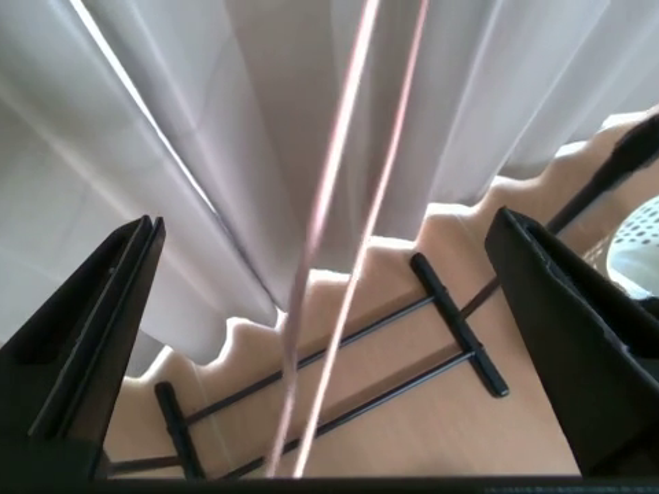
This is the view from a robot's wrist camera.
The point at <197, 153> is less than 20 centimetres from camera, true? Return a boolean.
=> False
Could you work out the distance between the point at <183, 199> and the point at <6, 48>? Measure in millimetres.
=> 278
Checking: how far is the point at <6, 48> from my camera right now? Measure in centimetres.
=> 34
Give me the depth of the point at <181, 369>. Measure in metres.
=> 1.16
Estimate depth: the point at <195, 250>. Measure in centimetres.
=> 76
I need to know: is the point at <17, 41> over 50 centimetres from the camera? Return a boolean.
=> False
